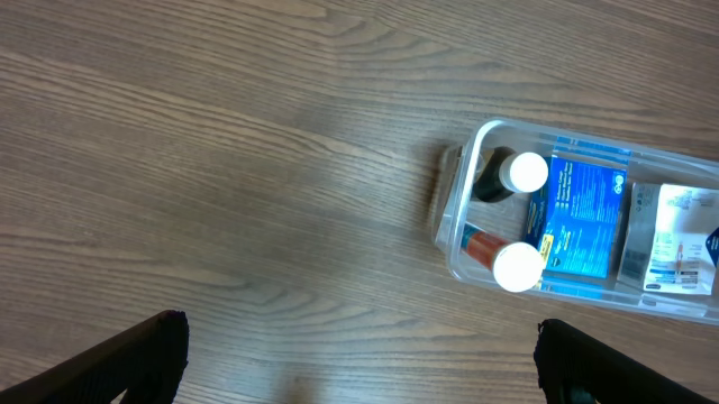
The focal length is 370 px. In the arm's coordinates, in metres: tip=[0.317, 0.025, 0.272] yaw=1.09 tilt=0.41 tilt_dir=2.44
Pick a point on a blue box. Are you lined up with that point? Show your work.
Blue box: at (575, 205)
Where the gripper would land: (334, 222)
Error right in the image: about 0.232 m
Error up in the image: about 0.020 m
Image right, in the arm's axes = (cos(yaw), sin(yaw)) = (cos(1.09), sin(1.09)) = (0.462, 0.887)
Image up, in the arm's axes = (-sin(yaw), cos(yaw)) = (-0.887, 0.462)
Move = error right * image right + error up * image up = 0.232 * (0.462, 0.887) + 0.020 * (-0.887, 0.462) = (0.089, 0.215) m
New position = tip + move = (0.317, 0.025) + (0.089, 0.215) = (0.406, 0.240) m
Length of the move = sqrt(0.089^2 + 0.215^2) = 0.233 m
Lined up (within 0.02 m)? 0.233 >= 0.02, so no
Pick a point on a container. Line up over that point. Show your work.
Container: at (653, 166)
Where the gripper would land: (334, 222)
Error right in the image: about 0.286 m
Error up in the image: about 0.057 m
Image right, in the arm's axes = (cos(yaw), sin(yaw)) = (cos(1.09), sin(1.09)) = (0.462, 0.887)
Image up, in the arm's axes = (-sin(yaw), cos(yaw)) = (-0.887, 0.462)
Move = error right * image right + error up * image up = 0.286 * (0.462, 0.887) + 0.057 * (-0.887, 0.462) = (0.082, 0.280) m
New position = tip + move = (0.317, 0.025) + (0.082, 0.280) = (0.399, 0.305) m
Length of the move = sqrt(0.082^2 + 0.280^2) = 0.292 m
Already lined up (within 0.02 m)? 0.292 >= 0.02, so no
